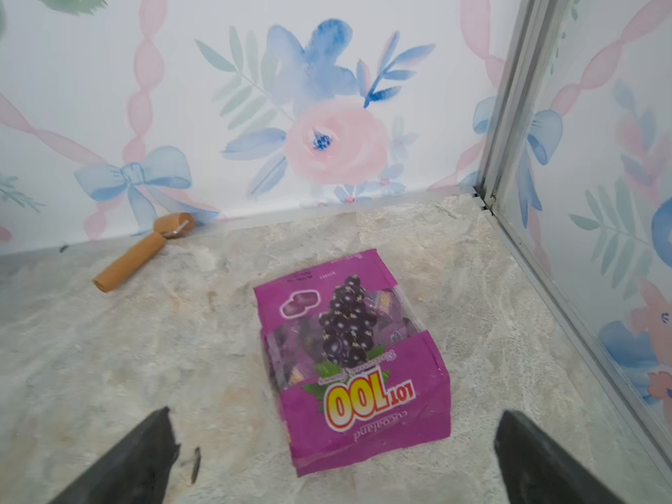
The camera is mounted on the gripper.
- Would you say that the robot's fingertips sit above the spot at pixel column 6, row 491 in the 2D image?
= yes
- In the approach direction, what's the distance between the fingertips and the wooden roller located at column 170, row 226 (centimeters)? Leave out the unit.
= 35.7
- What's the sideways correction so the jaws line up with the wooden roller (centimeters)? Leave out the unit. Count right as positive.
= -23.8
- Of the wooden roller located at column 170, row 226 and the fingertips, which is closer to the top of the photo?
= the wooden roller located at column 170, row 226
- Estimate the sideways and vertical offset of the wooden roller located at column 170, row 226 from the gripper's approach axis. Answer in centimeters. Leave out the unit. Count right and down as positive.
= -23.8, 10.9
